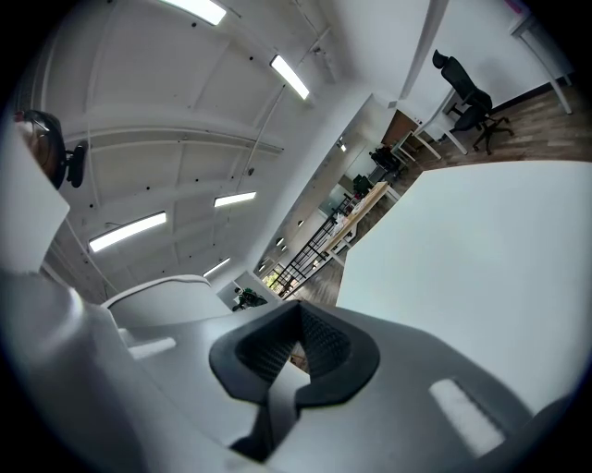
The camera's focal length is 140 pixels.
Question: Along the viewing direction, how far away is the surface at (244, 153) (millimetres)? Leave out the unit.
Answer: 3030

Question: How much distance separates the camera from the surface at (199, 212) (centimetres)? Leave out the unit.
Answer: 321.4

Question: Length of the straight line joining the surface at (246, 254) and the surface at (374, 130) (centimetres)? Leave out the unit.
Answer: 778.2

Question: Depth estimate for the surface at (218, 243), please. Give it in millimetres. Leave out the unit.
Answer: 5028

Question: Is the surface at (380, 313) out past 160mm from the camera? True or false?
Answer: true

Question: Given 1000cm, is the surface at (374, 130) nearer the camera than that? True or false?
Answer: true

